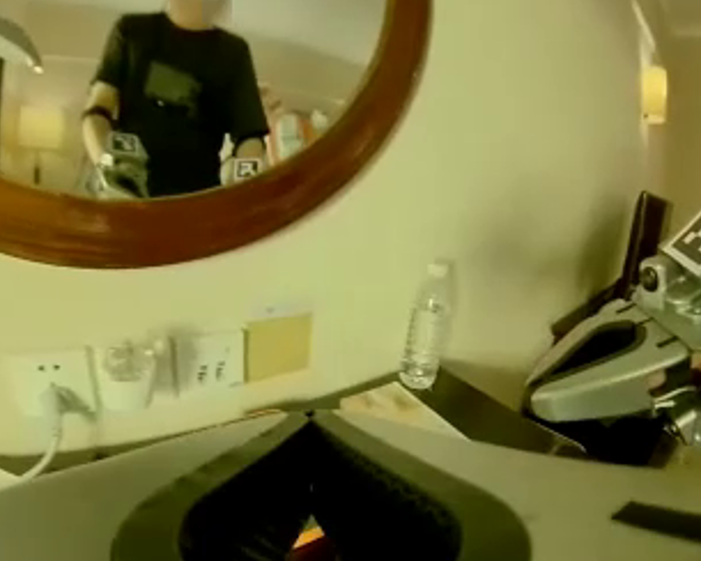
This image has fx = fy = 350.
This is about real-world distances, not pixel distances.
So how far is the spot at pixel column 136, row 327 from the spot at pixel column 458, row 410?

0.492 metres.

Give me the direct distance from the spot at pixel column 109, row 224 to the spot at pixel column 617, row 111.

1.796 metres.

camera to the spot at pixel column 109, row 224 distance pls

0.283 metres.

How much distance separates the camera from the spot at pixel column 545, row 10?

0.697 metres.

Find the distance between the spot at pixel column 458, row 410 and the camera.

0.558 metres.

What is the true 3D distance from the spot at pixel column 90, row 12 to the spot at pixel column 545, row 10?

1.005 metres.

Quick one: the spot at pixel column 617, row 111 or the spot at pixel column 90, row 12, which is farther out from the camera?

The spot at pixel column 617, row 111.

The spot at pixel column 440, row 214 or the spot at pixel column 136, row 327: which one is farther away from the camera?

The spot at pixel column 440, row 214.

